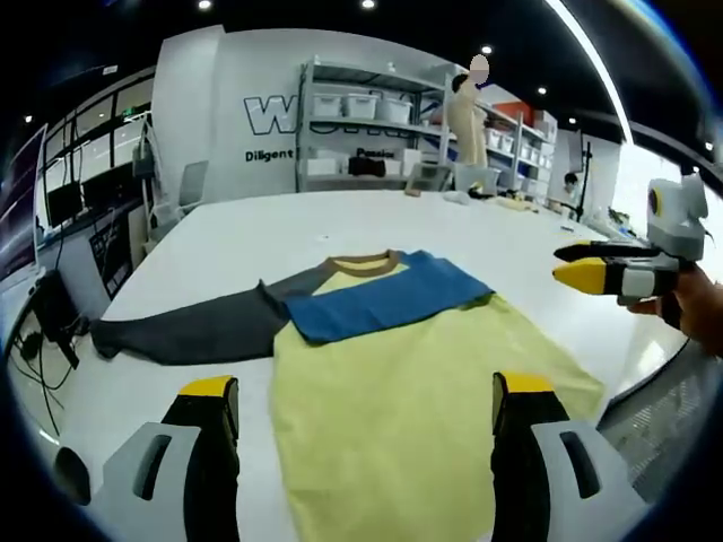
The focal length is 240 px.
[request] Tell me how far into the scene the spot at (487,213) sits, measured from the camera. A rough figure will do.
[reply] Roughly 937 mm from the viewpoint.
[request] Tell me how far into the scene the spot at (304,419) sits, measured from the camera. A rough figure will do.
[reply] Roughly 173 mm from the viewpoint.
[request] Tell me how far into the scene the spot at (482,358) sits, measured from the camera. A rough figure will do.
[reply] Roughly 244 mm from the viewpoint.
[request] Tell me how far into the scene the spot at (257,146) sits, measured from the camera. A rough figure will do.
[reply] Roughly 2111 mm from the viewpoint.
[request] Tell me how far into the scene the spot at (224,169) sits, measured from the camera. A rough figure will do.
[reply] Roughly 2060 mm from the viewpoint.
